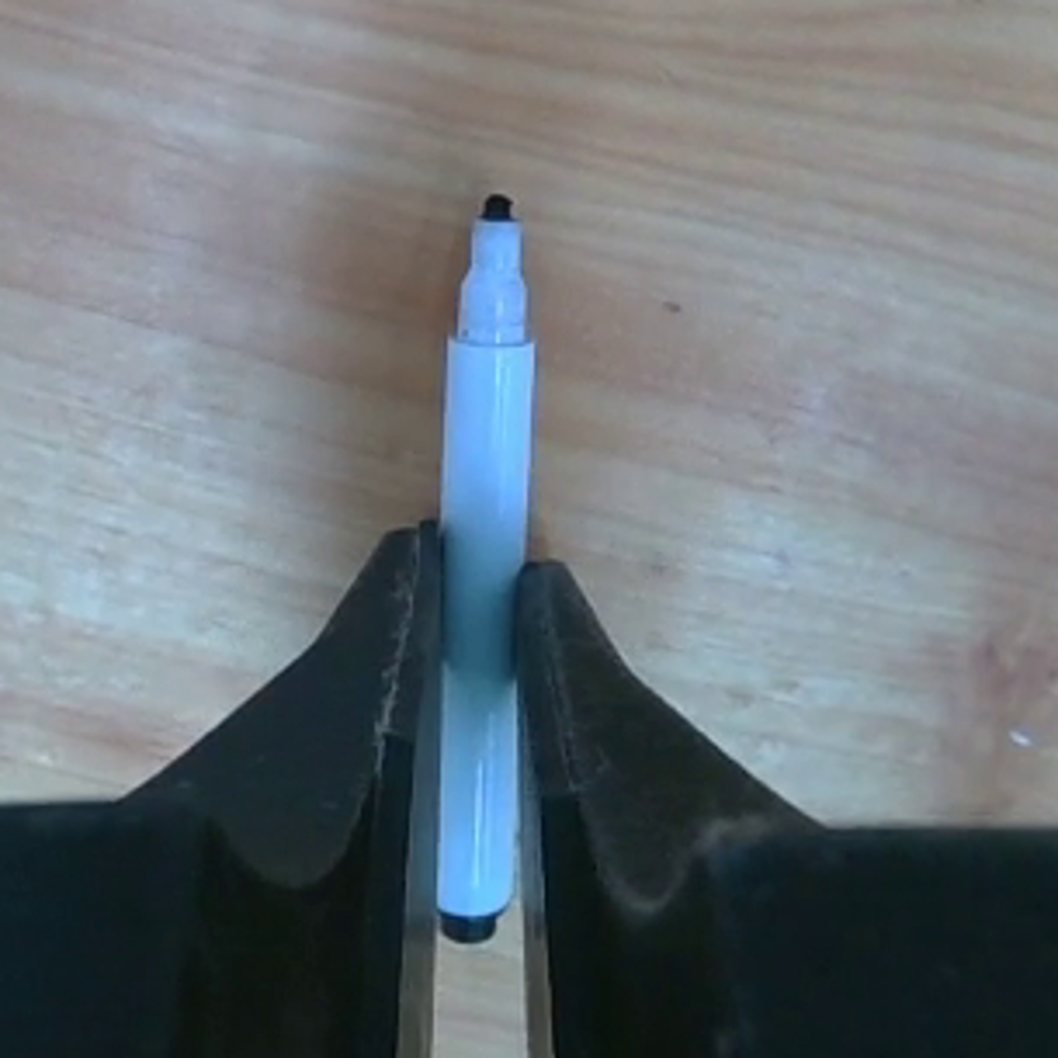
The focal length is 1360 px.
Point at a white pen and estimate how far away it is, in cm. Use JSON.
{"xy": [494, 355], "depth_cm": 13.6}
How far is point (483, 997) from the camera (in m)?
0.168
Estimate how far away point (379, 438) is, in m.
0.148
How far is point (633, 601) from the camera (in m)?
0.154
